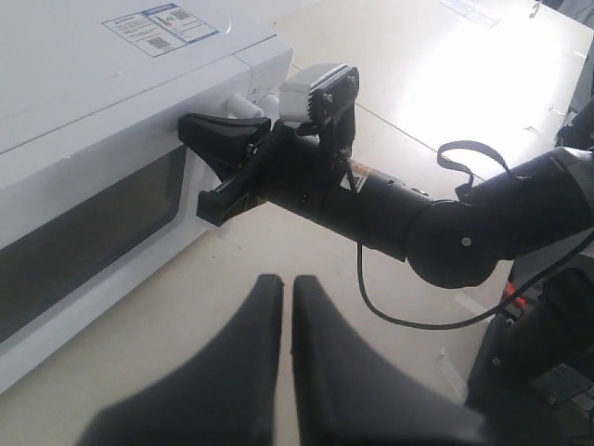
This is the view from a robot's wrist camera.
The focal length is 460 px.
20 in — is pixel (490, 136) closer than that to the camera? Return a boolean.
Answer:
False
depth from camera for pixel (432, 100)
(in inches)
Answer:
40.6 in
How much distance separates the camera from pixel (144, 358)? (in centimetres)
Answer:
48.7 cm
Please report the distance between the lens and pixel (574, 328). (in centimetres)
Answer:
49.2 cm
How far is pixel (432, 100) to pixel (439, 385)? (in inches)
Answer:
26.3 in
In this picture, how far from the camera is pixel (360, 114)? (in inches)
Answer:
36.1 in
